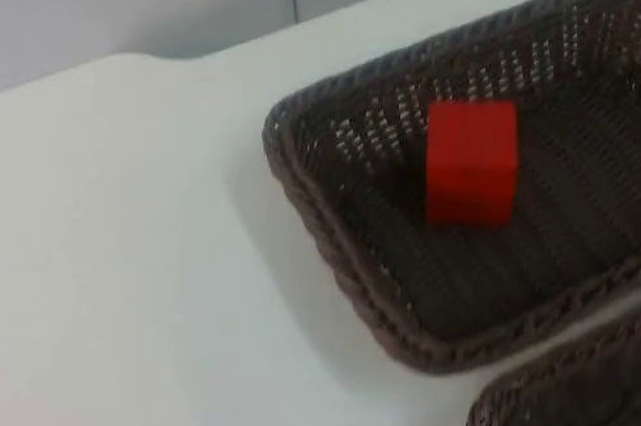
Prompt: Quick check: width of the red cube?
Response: The width of the red cube is 4.8 cm.

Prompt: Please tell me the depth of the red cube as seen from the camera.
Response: The distance between the lens and the red cube is 43.6 cm.

